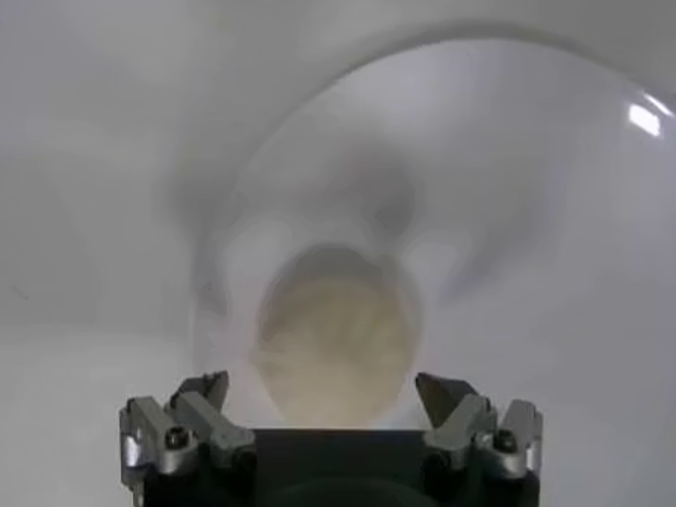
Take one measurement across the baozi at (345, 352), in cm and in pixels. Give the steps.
Actual span ≈ 8.9 cm
Opposite edges: (256, 352), (413, 352)
Apparent span = 413 - 256 = 157 px
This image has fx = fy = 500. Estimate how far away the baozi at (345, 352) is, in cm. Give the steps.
Depth = focal length * actual span / apparent span = 500 * 8.9 / 157 = 28.3 cm
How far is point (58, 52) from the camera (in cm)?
27.4
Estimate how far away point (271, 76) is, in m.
0.280
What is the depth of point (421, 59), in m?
0.268
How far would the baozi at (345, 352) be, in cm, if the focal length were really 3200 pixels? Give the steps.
Depth = focal length * actual span / apparent span = 3200 * 8.9 / 157 = 181.4 cm
